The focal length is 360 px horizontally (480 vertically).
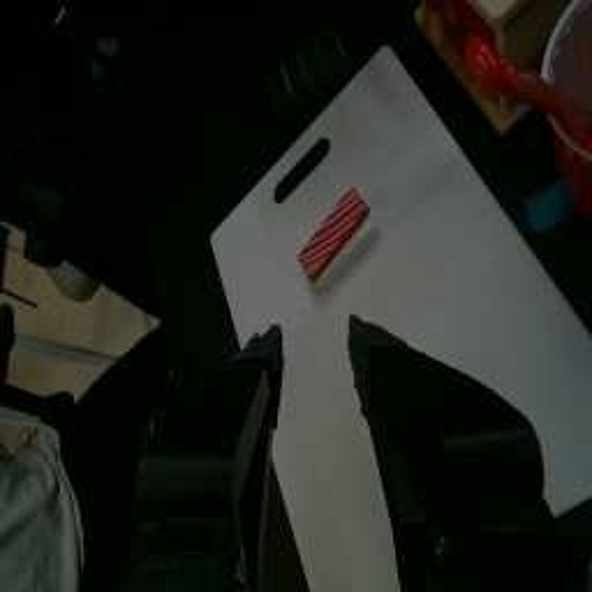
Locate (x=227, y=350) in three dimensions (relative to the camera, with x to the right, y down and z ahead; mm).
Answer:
(-80, 47, 431)

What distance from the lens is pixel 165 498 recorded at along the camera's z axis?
0.07 m

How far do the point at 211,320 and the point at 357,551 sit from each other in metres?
0.26

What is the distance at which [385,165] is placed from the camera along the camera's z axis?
0.38 metres

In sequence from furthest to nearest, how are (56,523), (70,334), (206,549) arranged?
(70,334)
(56,523)
(206,549)

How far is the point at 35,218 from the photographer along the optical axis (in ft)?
2.23

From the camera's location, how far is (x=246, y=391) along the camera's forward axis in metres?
0.09

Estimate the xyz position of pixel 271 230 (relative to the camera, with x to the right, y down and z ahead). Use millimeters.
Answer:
(-29, -61, 441)

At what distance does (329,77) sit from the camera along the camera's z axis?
1.407ft

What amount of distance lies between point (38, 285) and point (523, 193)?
2932 mm

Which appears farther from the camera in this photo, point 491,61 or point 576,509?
point 576,509

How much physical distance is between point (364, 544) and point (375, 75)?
36.6 centimetres

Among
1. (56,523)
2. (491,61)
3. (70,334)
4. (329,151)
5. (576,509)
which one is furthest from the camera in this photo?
(70,334)

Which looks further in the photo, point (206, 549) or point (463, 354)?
point (463, 354)

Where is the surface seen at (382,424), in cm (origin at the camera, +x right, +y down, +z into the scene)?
(2.8, 3.1, 11.6)

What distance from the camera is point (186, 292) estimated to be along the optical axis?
49.7cm

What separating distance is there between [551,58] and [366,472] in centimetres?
25.8

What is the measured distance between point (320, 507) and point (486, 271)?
21.1 cm

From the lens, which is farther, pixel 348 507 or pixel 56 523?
pixel 56 523

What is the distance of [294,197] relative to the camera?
0.43 m

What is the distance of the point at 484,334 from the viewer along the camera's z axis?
291 millimetres

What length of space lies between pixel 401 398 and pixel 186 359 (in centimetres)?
40.9

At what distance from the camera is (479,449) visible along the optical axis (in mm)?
71
